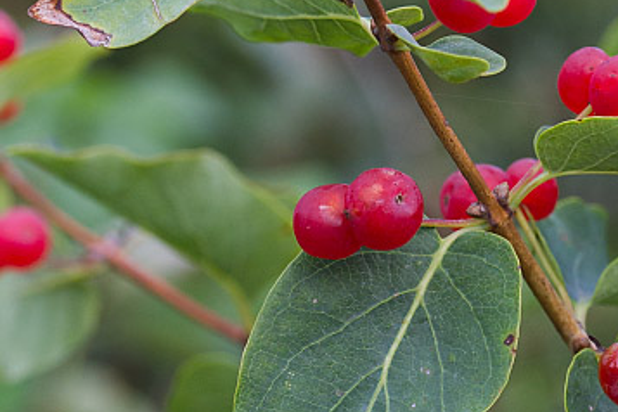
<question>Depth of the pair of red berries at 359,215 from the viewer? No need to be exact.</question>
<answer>~22 centimetres</answer>
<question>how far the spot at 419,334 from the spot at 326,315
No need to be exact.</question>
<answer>~1 centimetre</answer>
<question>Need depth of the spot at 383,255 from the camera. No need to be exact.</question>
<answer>~23 centimetres</answer>
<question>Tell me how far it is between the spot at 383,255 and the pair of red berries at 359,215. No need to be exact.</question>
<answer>~1 centimetre</answer>
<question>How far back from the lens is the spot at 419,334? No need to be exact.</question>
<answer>~22 centimetres</answer>
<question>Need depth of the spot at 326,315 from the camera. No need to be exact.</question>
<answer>~22 centimetres</answer>
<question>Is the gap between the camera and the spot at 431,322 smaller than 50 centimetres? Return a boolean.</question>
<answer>true</answer>
